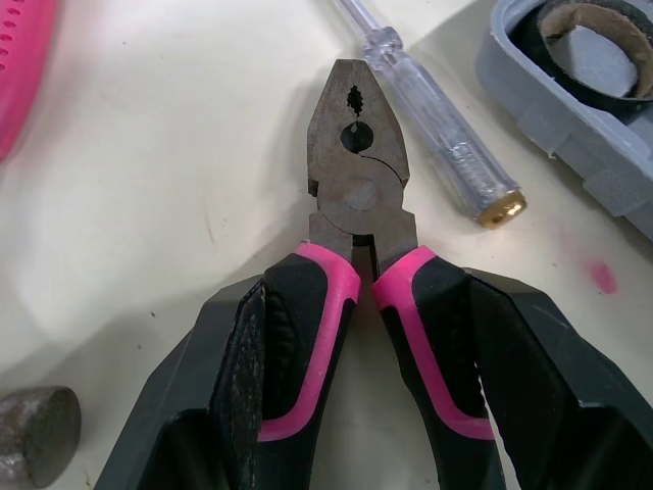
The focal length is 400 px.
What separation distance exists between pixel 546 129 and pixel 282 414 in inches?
3.99

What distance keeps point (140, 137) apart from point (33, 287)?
0.162ft

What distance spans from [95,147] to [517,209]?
0.394 ft

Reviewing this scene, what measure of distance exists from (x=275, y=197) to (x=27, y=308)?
68mm

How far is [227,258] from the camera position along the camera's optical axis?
0.341 feet

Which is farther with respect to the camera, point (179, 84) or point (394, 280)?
point (179, 84)

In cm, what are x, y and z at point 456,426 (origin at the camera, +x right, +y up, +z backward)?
(2.4, -3.4, -7.6)

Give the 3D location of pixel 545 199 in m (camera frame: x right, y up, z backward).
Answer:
(0.063, 0.013, -0.116)

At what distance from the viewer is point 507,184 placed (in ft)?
0.351

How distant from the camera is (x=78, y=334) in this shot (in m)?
0.097

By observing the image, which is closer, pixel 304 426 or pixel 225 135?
pixel 304 426

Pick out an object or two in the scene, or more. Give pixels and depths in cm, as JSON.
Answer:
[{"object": "pliers", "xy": [357, 174], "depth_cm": 10.9}]

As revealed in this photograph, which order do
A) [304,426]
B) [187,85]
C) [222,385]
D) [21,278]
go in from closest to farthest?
[222,385] → [304,426] → [21,278] → [187,85]

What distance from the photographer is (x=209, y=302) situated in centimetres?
7.9

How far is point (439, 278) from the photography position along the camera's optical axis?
92mm

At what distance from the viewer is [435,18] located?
5.32 inches

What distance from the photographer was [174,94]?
0.123m

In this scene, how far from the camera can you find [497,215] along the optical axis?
0.350ft
